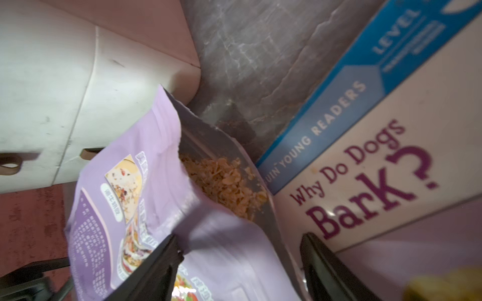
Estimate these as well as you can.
Distance the end effector must still advance to draw level with the purple pouch?
Answer: 3.3 centimetres
How far laterally do the gripper fingers have to travel to be aligned with the purple pouch?
Answer: 8.7 centimetres to the left
